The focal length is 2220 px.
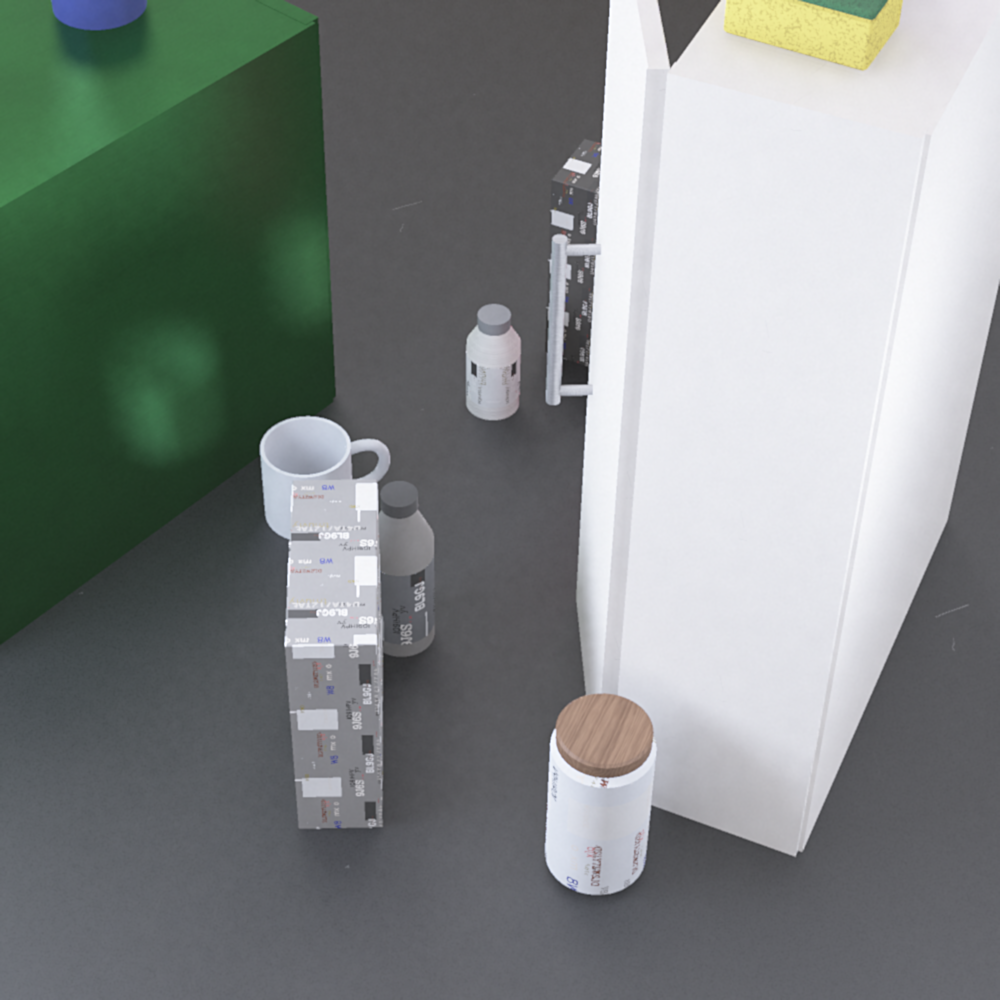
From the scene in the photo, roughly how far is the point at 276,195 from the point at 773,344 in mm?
613

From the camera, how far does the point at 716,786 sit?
66.39 inches

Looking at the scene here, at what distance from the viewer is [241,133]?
5.846 ft

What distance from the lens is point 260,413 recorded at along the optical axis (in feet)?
6.518

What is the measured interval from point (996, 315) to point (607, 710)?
784 millimetres

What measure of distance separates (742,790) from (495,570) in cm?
34.4

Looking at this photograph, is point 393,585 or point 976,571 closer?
point 393,585

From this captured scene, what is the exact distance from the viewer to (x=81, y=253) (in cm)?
169.7

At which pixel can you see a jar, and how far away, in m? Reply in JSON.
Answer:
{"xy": [600, 793], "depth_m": 1.581}

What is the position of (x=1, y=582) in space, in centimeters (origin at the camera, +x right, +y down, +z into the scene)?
(-40.7, 6.7, 180.7)

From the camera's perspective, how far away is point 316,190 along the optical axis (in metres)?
1.897

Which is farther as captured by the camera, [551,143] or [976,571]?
[551,143]

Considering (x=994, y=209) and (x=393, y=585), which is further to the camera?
(x=393, y=585)

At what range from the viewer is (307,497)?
167.6 centimetres

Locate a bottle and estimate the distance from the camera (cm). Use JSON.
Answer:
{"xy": [405, 572], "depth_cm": 177.4}

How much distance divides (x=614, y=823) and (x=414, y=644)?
11.78 inches

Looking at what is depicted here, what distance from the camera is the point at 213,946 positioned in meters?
1.632

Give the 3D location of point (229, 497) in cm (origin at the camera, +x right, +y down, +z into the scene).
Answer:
(-24.1, -0.2, 197.7)

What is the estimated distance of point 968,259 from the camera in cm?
156.3
